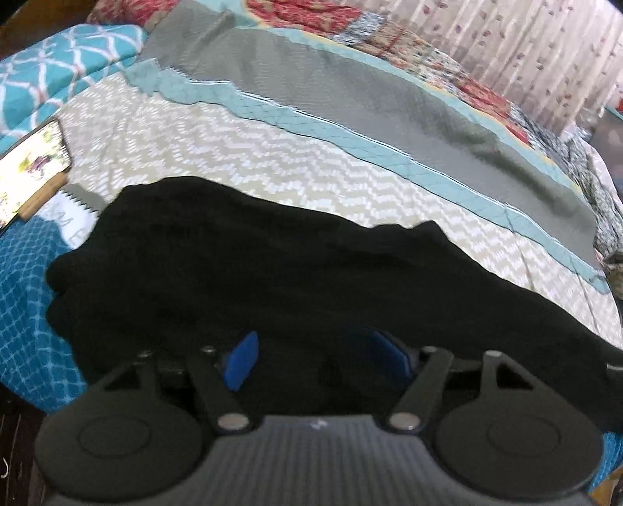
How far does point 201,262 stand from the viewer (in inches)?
8.12

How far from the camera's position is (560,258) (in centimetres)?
42.9

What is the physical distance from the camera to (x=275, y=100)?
439mm

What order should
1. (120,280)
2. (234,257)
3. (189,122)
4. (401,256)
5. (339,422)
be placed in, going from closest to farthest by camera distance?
(339,422) < (120,280) < (234,257) < (401,256) < (189,122)

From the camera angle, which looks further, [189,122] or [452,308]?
[189,122]

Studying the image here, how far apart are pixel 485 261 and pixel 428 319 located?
168 mm

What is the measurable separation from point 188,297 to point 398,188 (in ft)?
0.99

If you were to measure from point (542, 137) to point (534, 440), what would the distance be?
1304mm

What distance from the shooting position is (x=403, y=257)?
27.1 centimetres

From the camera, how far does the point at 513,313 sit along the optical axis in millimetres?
275

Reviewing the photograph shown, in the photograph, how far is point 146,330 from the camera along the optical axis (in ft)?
0.53

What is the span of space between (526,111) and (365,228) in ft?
4.63

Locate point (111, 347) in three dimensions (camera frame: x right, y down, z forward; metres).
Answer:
(-0.130, 0.051, 0.144)

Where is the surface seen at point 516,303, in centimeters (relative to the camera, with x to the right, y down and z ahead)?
(23.5, 4.3, 28.5)

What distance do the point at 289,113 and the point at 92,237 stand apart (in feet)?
1.17

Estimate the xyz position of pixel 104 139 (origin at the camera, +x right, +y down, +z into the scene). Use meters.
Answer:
(-0.277, -0.166, 0.270)

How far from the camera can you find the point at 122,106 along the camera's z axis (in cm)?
32.8

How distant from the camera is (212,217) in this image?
23.2 cm

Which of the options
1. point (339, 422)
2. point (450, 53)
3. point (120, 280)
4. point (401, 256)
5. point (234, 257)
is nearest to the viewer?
point (339, 422)

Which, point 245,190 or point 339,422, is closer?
point 339,422

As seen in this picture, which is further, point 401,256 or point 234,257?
point 401,256

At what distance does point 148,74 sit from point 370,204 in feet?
1.59

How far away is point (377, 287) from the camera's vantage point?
24.8cm
